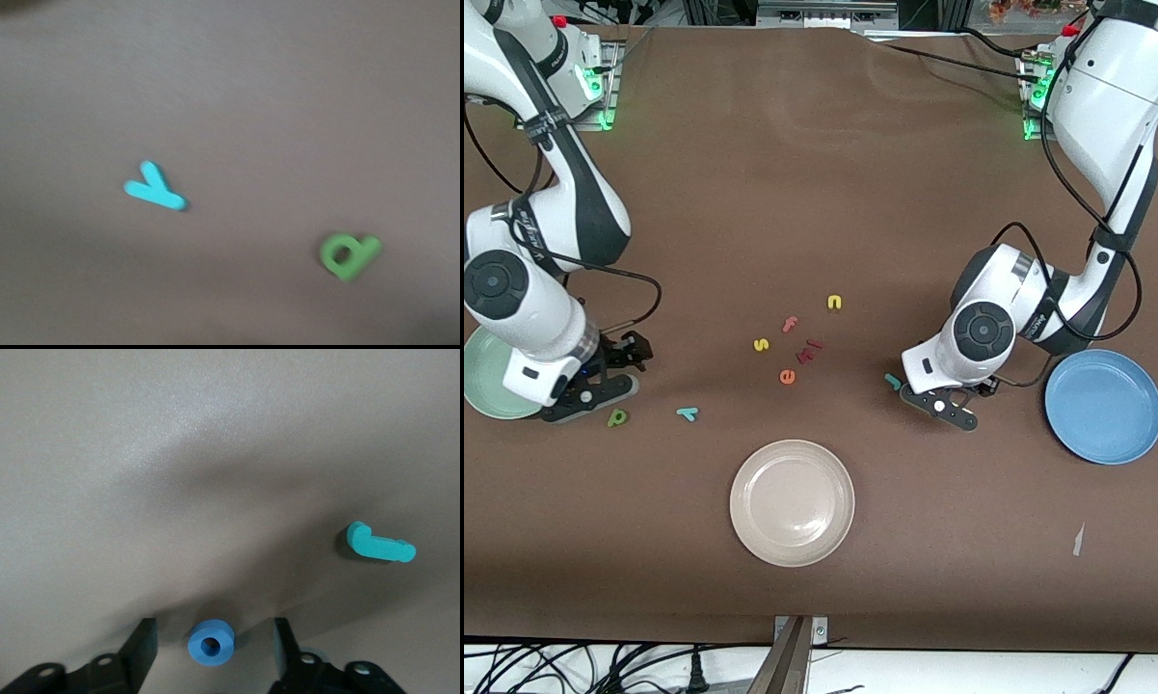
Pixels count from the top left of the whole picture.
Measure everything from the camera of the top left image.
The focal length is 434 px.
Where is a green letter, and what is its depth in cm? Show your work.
Pixel: (348, 254)
Endpoints: (332, 235), (365, 267)
Apparent size = √((365 − 332)² + (267 − 235)²) = 46 px
Actual size ≈ 2.7 cm
Distance = focal length × actual size / apparent size = 434 × 2.7 / 46 = 25.5 cm
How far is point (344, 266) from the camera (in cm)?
25.4
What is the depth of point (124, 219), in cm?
26.2
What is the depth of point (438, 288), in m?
0.261
